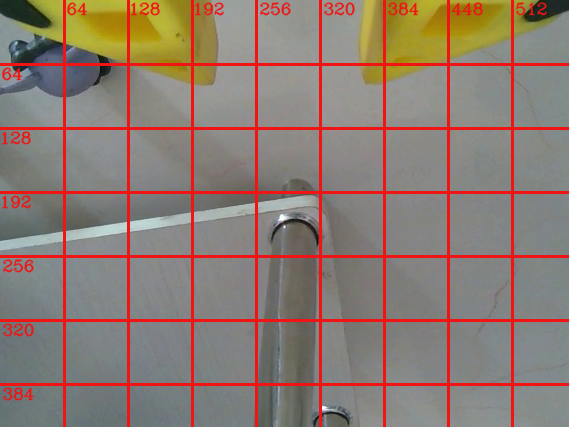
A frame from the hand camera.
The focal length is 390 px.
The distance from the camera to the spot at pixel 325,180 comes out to 280 mm.
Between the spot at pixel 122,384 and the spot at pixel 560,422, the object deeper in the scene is the spot at pixel 560,422.
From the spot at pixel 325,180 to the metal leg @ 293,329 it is 142 mm.
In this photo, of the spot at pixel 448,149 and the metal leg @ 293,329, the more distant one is the spot at pixel 448,149.
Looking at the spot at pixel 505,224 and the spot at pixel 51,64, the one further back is the spot at pixel 505,224.
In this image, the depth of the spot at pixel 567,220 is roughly 283 mm.
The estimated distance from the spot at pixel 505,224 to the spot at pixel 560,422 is 241 mm.
